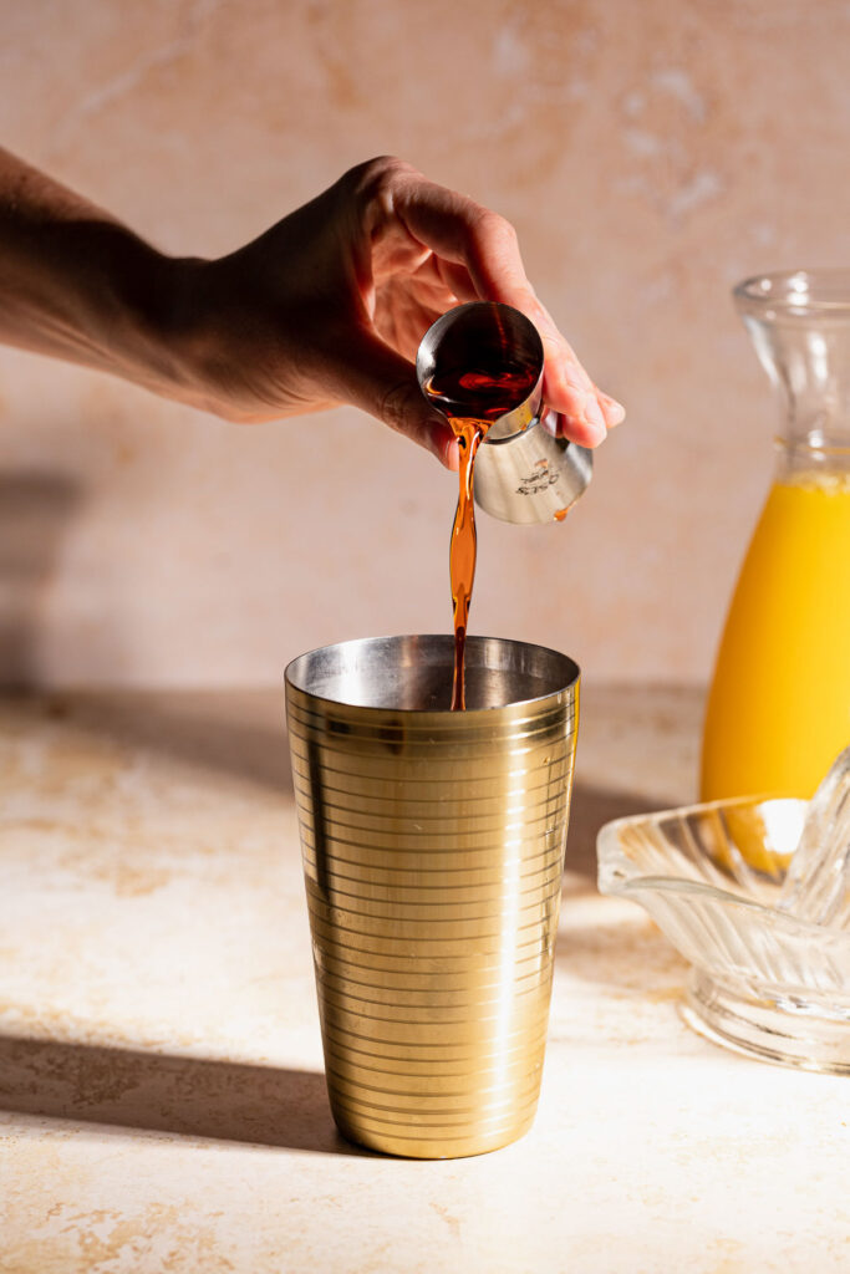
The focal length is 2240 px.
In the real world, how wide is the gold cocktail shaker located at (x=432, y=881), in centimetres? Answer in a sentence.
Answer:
Side to side, the width of the gold cocktail shaker located at (x=432, y=881) is about 7.6 cm.
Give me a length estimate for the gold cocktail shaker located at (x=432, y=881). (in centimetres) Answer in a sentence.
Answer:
Measured end to end, the gold cocktail shaker located at (x=432, y=881) is approximately 15.5 cm.
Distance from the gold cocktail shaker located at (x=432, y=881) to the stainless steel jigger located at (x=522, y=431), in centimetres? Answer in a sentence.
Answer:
distance from the stainless steel jigger located at (x=522, y=431) to the gold cocktail shaker located at (x=432, y=881) is roughly 15.5 cm
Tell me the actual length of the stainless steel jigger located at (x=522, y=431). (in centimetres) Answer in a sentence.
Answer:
End to end, the stainless steel jigger located at (x=522, y=431) spans about 7.7 cm.
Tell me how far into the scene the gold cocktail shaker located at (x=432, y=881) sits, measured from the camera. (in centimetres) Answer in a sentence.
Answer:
As far as I can tell, the gold cocktail shaker located at (x=432, y=881) is 66.2 cm from the camera.
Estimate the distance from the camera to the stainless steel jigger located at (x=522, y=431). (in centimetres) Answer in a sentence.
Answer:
Looking through the camera, the stainless steel jigger located at (x=522, y=431) is about 72.5 cm away.
